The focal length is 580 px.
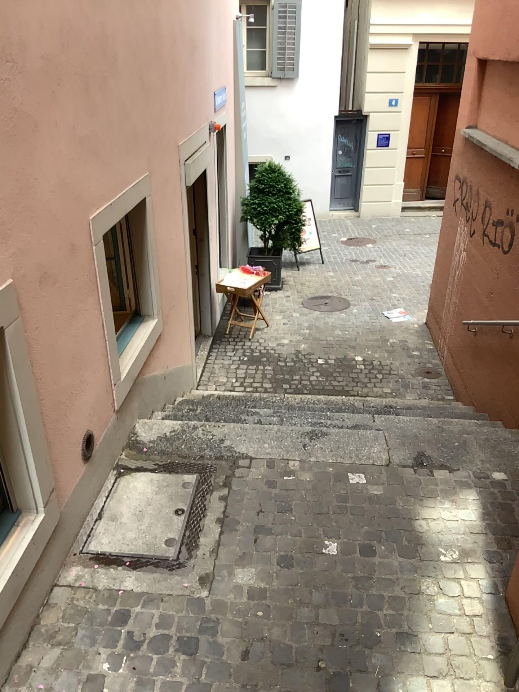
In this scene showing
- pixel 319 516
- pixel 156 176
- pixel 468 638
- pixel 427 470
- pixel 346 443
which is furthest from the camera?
pixel 156 176

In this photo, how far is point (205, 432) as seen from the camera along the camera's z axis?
13.0ft

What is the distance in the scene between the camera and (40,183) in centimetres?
242

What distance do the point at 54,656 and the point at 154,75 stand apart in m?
3.66

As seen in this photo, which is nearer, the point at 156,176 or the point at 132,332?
the point at 132,332

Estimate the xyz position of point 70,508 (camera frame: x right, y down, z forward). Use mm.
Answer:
(-976, 881, 2990)

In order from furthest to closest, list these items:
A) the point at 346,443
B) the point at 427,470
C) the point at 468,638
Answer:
the point at 346,443 > the point at 427,470 > the point at 468,638

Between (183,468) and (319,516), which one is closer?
(319,516)

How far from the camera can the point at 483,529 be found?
10.1 feet

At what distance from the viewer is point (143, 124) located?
3.94m

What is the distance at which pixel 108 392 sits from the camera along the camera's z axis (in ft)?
11.3

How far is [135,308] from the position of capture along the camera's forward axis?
13.3 feet

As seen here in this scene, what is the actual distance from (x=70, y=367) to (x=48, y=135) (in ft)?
3.56

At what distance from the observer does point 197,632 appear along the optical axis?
2521 millimetres

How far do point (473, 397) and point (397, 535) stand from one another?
1584mm

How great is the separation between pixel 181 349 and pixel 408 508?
91.7 inches

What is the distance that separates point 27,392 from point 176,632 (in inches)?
48.3

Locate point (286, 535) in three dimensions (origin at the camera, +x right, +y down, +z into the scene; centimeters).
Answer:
(15, 105, 307)

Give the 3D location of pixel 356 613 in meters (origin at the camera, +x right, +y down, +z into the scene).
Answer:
(0.45, 1.25, 2.62)

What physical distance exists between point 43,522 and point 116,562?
46 cm

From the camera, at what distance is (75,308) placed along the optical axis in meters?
2.87

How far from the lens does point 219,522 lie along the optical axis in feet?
10.4

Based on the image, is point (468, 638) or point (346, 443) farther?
point (346, 443)
